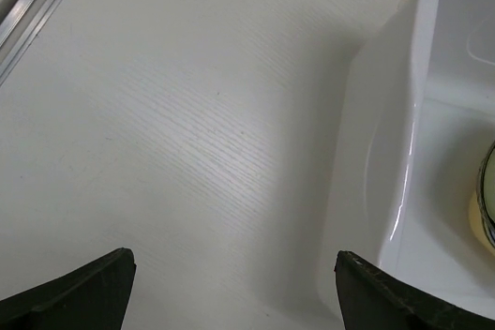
end effector tip to the white plastic bin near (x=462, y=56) distance (centimetres):
34.4
